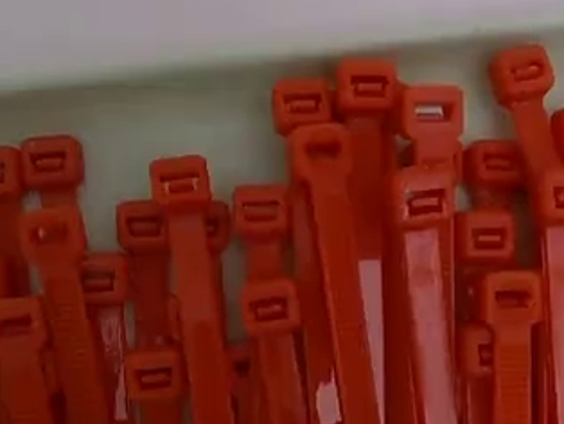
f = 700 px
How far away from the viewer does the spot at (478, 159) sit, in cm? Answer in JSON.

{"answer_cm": 11.9}

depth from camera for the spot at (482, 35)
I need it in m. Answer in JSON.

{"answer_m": 0.119}

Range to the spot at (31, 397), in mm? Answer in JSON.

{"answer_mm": 109}

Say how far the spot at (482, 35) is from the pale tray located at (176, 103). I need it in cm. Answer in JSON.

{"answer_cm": 5.3}

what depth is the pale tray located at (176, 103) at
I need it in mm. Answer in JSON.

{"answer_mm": 120}

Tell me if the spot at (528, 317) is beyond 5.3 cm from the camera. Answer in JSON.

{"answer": true}

